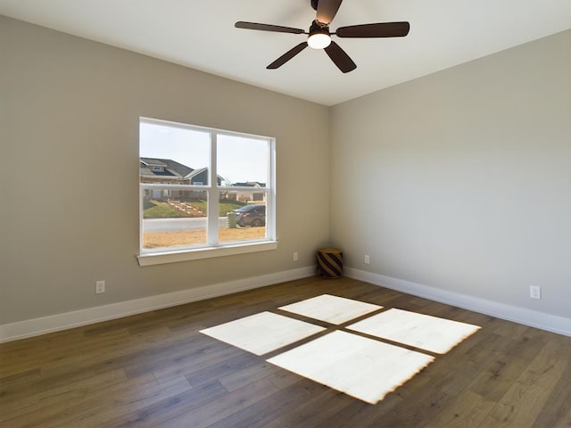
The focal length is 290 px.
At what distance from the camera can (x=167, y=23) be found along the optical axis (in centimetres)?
250

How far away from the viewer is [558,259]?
2.63 meters

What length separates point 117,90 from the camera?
2879 millimetres

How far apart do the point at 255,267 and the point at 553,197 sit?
3289mm

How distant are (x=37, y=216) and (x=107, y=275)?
0.80m

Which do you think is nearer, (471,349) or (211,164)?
(471,349)

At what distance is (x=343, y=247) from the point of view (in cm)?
459

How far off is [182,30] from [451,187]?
128 inches

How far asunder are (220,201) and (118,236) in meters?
1.23

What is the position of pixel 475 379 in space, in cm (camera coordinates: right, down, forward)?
(129, 112, 194)

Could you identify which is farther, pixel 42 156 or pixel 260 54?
pixel 260 54

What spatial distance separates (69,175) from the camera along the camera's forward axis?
2666 millimetres

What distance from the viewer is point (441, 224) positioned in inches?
135

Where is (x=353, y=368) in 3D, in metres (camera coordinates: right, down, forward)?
(0.49, 1.11, 2.05)

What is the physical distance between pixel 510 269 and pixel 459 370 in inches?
57.5

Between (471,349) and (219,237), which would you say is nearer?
(471,349)

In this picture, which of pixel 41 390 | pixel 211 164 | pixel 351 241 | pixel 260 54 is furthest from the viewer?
pixel 351 241

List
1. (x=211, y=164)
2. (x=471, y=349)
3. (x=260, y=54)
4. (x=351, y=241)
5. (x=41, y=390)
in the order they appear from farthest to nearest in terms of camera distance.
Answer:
(x=351, y=241), (x=211, y=164), (x=260, y=54), (x=471, y=349), (x=41, y=390)

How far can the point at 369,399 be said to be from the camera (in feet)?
5.73

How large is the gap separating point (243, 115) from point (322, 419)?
3.35m

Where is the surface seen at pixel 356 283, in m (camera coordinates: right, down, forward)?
(1.02, 1.01, 4.12)

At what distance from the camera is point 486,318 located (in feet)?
9.58

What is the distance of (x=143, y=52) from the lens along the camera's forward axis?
9.77 feet
